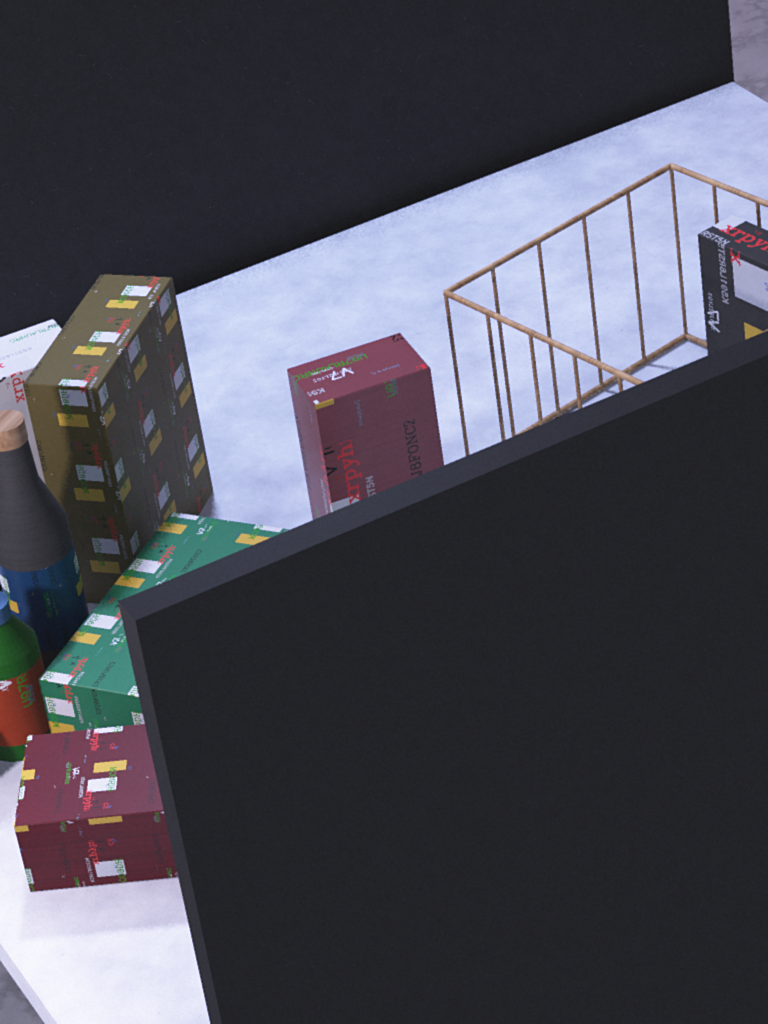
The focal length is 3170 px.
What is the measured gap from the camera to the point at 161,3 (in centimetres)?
279.9

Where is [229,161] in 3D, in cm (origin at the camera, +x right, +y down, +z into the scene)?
(-14.2, -32.2, 290.8)

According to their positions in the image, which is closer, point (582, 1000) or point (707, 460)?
point (707, 460)

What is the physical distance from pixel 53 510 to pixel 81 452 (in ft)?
0.284

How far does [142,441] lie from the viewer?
2.494 m

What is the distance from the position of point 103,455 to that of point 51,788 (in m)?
0.311

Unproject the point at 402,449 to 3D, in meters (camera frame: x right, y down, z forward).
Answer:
(0.014, -0.049, 2.468)

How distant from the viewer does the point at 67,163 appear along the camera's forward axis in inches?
111.26

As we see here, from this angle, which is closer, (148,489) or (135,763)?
(135,763)

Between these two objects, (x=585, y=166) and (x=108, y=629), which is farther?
(x=585, y=166)

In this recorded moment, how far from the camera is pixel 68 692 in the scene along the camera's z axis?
2.349 m

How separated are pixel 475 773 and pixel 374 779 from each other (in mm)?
63

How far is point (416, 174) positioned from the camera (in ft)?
9.900

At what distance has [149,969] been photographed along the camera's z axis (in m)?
2.167

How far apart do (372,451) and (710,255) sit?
1.094 feet

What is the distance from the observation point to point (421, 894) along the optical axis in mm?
1707

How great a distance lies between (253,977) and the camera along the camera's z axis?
167.4 cm
